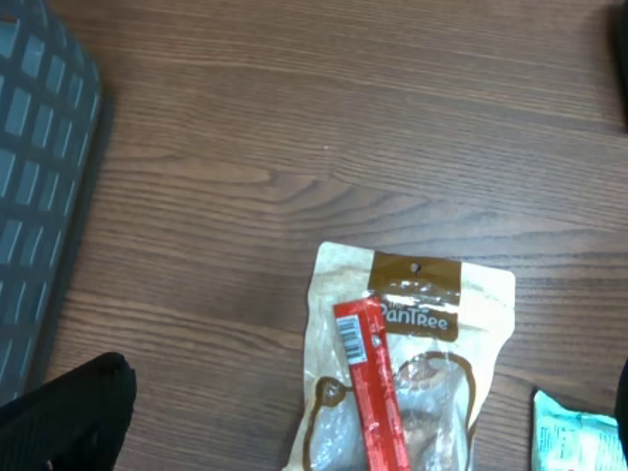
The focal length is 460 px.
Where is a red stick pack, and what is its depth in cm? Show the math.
Pixel: (359, 314)
Edges: (355, 391), (394, 383)
Size in the image = sqrt((394 - 355)^2 + (391 - 383)^2) = 40 px
Real size: about 2.7 cm
Depth = focal length * real size / size in the image = 460 * 2.7 / 40 = 31.1 cm
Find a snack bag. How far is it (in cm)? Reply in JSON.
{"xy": [447, 299], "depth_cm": 34.1}
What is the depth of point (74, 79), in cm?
30.4
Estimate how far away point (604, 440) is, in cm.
32.2
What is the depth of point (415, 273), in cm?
34.9
